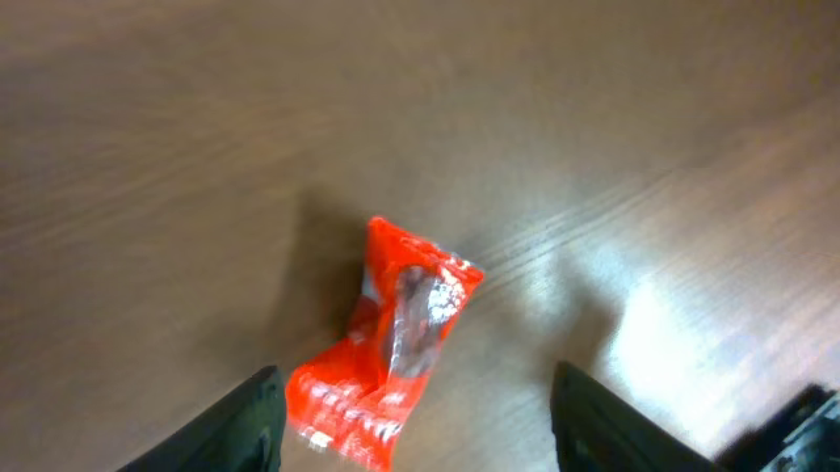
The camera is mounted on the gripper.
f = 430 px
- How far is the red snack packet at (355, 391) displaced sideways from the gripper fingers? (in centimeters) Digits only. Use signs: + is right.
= -4.1
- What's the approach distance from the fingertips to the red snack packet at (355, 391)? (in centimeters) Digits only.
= 13.0
